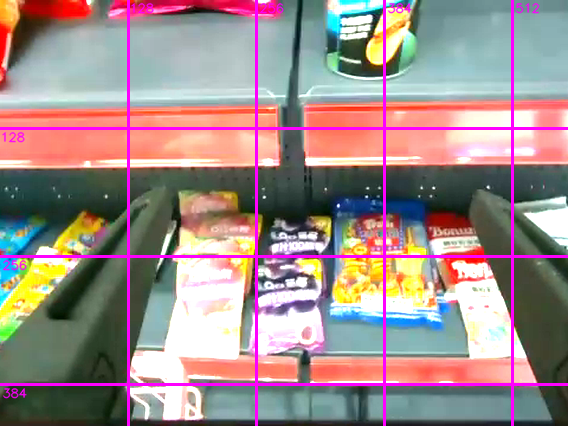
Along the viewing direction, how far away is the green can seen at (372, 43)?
24.6 centimeters
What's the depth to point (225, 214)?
72.9 centimeters
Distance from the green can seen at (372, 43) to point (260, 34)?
12.2 centimeters
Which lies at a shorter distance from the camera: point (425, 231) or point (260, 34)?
Point (260, 34)
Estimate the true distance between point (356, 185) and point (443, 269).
20.5 centimeters
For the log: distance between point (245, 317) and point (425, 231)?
33.1 centimeters
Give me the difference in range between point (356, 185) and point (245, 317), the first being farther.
10.3 centimeters
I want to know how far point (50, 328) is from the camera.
7.5 centimeters
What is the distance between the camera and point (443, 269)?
59.8 centimeters
